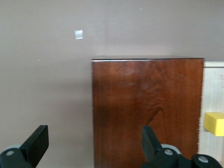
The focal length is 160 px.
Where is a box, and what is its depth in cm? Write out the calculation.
Location: (147, 110)
Edges: (93, 113), (200, 112)
Apparent size = √((200 − 93)² + (113 − 112)²) = 107 px
Actual size ≈ 25.3 cm
Depth = focal length × actual size ÷ apparent size = 160 × 25.3 ÷ 107 = 37.8 cm
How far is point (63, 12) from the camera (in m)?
0.542
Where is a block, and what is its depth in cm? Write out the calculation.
Location: (219, 124)
Edges: (217, 136), (220, 112)
Apparent size = √((220 − 217)² + (136 − 112)²) = 24 px
Actual size ≈ 6.9 cm
Depth = focal length × actual size ÷ apparent size = 160 × 6.9 ÷ 24 = 46.0 cm
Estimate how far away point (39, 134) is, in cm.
13.1
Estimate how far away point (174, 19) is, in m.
0.552
